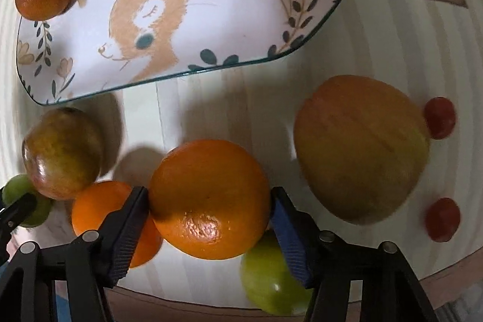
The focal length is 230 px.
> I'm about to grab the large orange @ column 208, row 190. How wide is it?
5.6 centimeters
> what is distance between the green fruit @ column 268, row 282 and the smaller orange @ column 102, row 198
10.6 centimeters
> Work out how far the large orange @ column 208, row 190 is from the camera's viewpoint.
9.6 centimeters
